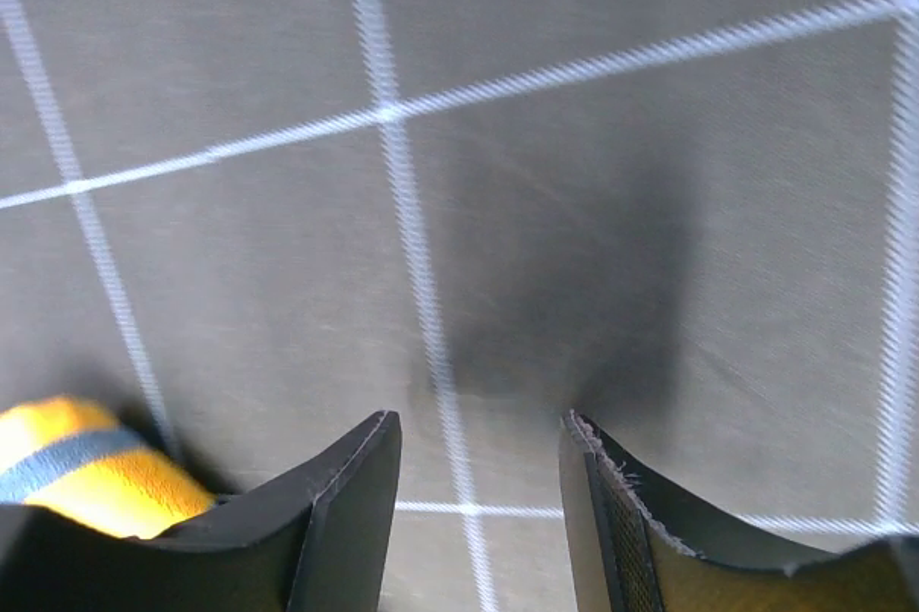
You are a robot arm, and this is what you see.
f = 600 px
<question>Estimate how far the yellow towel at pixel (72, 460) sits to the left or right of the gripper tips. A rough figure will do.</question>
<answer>Left by 5 inches.</answer>
